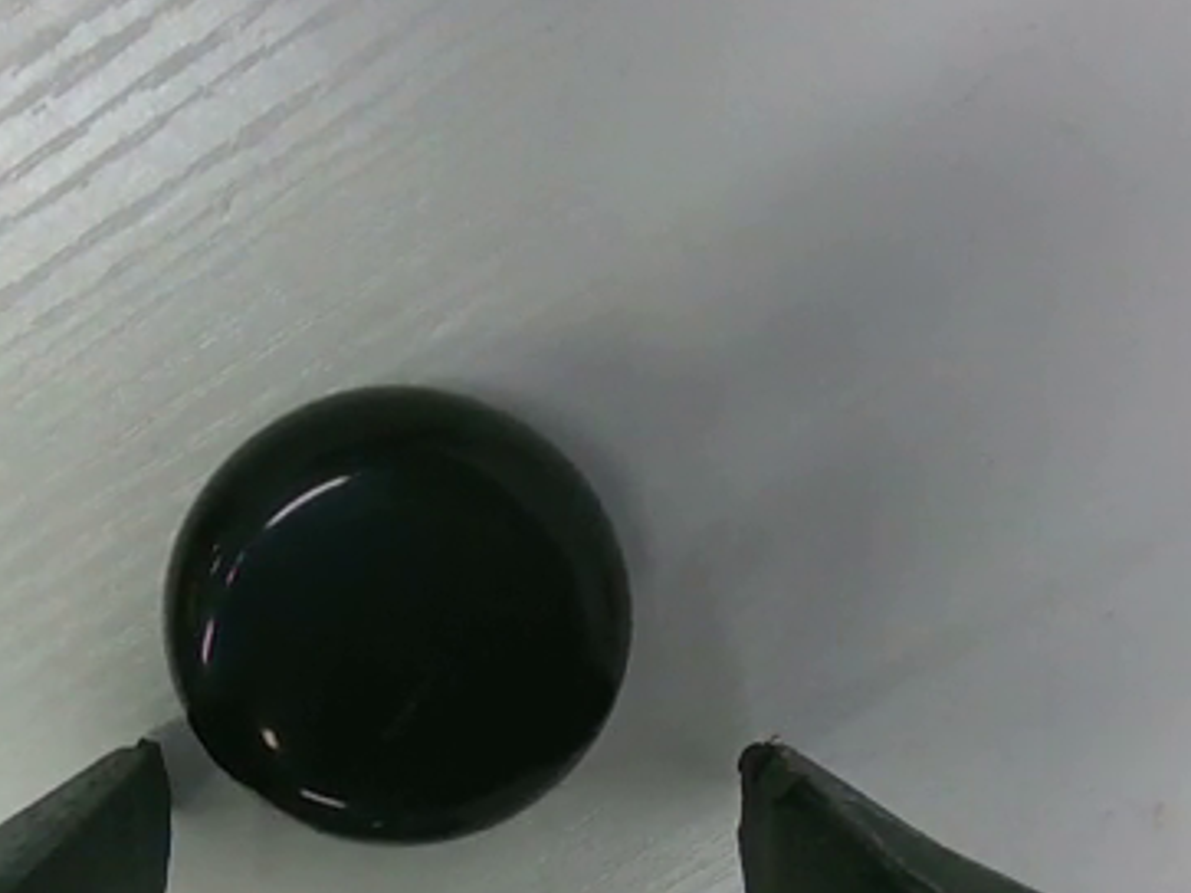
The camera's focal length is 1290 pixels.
How wide is the black disc, for grasping purposes in centimetres? Answer in JSON. -> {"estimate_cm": 4.7}
What depth does the camera see the black disc at in centimetres? Answer in JSON. -> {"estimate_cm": 12.6}
